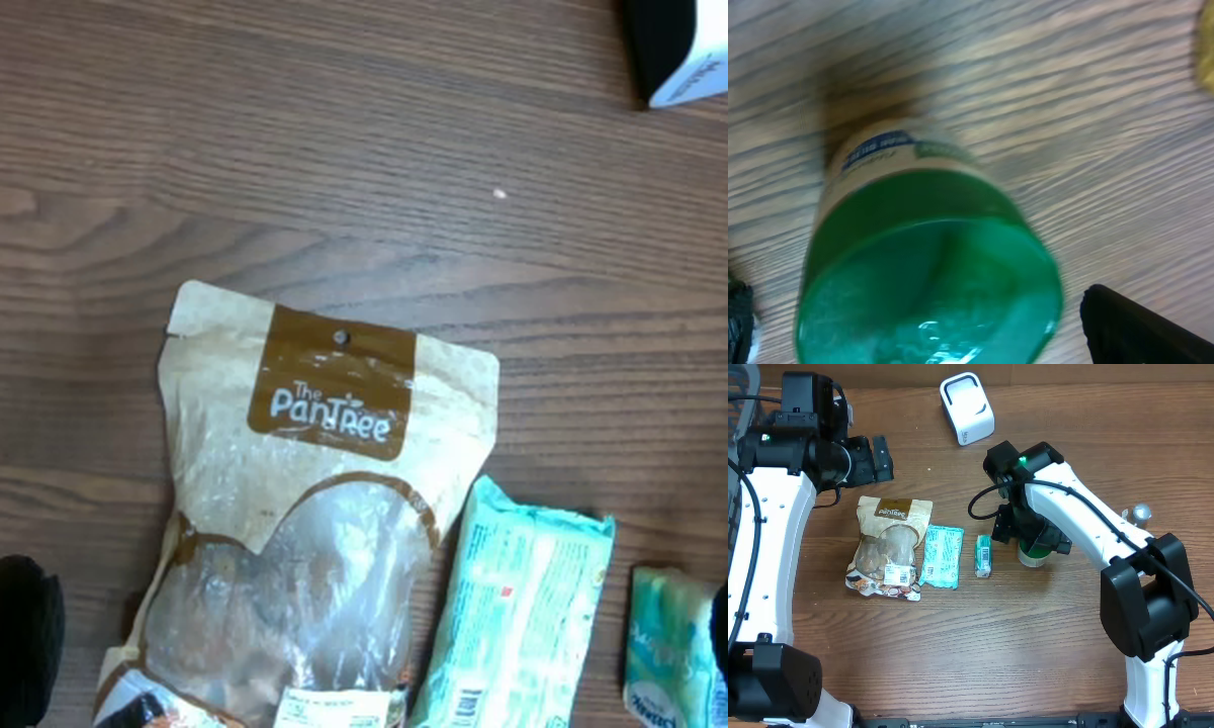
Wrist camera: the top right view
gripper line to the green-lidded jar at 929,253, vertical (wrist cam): 29 millimetres up
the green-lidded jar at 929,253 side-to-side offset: 1 millimetre right
